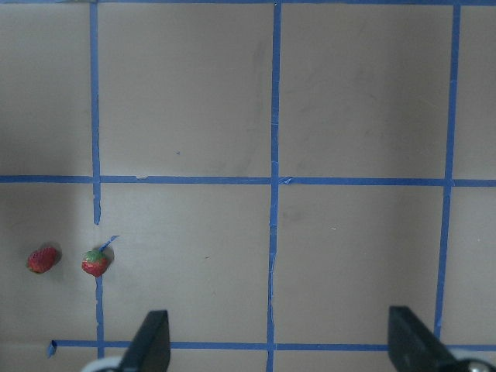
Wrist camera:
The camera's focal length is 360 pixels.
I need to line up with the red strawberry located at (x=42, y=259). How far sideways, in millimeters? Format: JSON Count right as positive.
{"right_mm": -291}
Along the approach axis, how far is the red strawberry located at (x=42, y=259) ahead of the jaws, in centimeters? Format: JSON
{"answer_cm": 30.9}
